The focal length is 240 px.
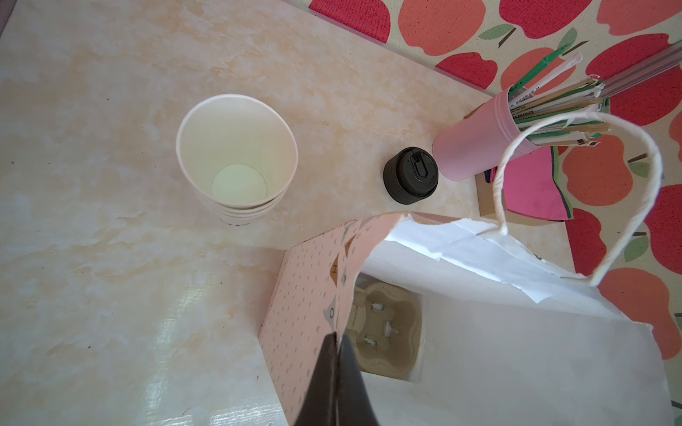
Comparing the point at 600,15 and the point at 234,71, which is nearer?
the point at 234,71

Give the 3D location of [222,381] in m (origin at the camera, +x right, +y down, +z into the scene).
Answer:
(-0.138, 0.183, 0.278)

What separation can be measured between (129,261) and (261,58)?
1.086 feet

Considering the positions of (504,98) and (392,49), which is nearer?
(504,98)

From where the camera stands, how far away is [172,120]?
31.2cm

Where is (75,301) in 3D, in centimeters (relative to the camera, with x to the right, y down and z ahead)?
(-27.2, 8.5, 24.0)

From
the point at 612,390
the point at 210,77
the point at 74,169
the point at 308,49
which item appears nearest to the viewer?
the point at 612,390

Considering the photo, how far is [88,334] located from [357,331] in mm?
294

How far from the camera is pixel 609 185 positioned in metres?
0.65

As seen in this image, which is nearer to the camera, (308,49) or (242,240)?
(242,240)

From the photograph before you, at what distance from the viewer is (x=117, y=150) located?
0.919 ft

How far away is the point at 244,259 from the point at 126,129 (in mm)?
208

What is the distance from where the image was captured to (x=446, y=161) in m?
0.47

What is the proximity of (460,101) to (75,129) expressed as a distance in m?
0.69

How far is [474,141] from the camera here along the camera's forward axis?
41.5cm

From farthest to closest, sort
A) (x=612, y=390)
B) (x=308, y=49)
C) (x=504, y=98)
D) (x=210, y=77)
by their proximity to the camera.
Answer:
(x=308, y=49), (x=504, y=98), (x=210, y=77), (x=612, y=390)

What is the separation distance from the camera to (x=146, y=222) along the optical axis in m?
0.28

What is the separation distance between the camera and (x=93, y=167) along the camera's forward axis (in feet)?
0.88

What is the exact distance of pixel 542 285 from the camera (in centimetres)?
16.4

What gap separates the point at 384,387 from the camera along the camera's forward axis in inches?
11.91

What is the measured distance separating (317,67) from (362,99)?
9.8 centimetres

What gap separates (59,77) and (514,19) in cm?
76.6

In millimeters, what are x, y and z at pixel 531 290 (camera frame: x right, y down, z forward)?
(140, 53, 179)
